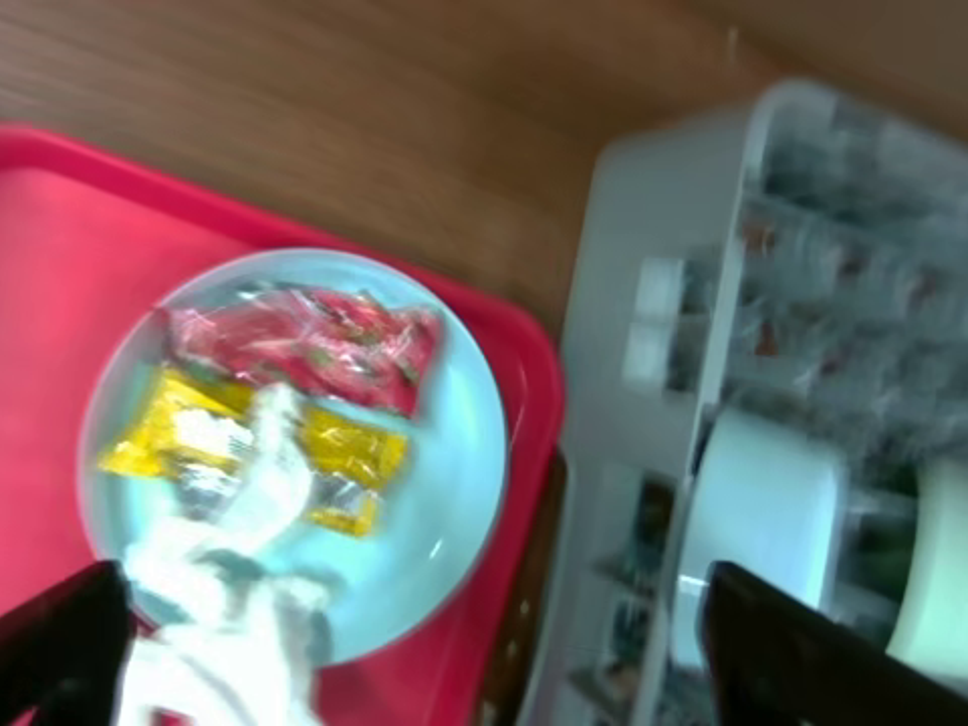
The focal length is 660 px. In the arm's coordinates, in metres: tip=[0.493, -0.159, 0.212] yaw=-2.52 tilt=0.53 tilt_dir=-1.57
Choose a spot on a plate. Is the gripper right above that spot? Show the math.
Plate: at (400, 571)
Where the gripper would land: (272, 433)
Offset right in the picture ≈ 0.065 m
Offset up in the picture ≈ -0.075 m
Picture right, in the arm's axes = (cos(yaw), sin(yaw)) = (cos(-2.52), sin(-2.52)) = (-0.813, -0.582)
Picture up, in the arm's axes = (-sin(yaw), cos(yaw)) = (0.582, -0.813)
Move = offset right × picture right + offset up × picture up = 0.065 × (-0.813, -0.582) + (-0.075) × (0.582, -0.813) = (-0.096, 0.023) m
New position = tip + move = (0.493, -0.159) + (-0.096, 0.023) = (0.397, -0.136) m
Length of the move = √((-0.096)² + 0.023²) = 0.099 m
Lined up (within 0.02 m)? 0.099 ≥ 0.02, so no
